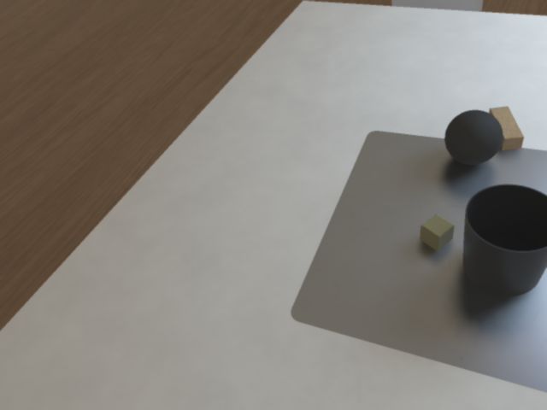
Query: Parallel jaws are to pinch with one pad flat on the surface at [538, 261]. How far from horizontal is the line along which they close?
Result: 4°.
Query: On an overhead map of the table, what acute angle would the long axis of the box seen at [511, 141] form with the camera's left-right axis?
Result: 89°.
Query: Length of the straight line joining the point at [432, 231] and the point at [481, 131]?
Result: 5.5 inches.
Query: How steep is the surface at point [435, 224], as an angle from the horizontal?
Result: 0°.
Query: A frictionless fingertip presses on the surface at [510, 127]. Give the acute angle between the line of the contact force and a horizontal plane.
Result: 90°.
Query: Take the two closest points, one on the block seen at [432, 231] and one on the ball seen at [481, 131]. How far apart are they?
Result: 3.7 inches.
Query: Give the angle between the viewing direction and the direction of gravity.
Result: 45°.
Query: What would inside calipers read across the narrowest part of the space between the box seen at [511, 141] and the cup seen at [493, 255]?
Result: 5.6 inches.
